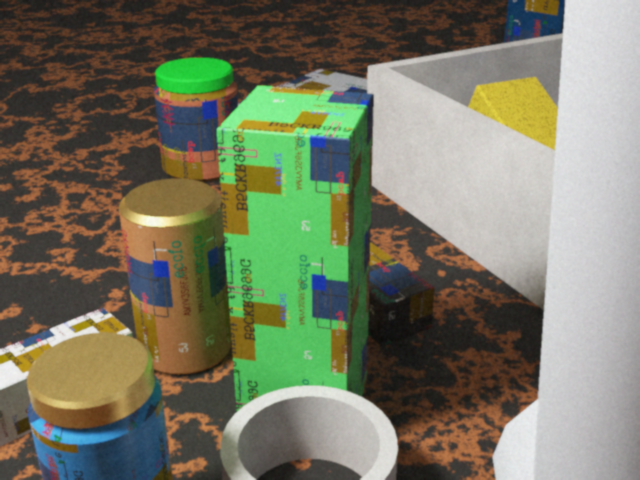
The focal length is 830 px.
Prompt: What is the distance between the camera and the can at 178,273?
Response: 52.5cm

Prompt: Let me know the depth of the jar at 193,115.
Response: 80.5cm

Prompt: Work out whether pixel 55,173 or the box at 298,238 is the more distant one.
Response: pixel 55,173

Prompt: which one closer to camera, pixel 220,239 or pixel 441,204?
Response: pixel 220,239

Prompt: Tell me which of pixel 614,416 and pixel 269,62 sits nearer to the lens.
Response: pixel 614,416

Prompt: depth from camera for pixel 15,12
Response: 149.1cm

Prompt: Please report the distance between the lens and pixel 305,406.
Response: 47.8cm

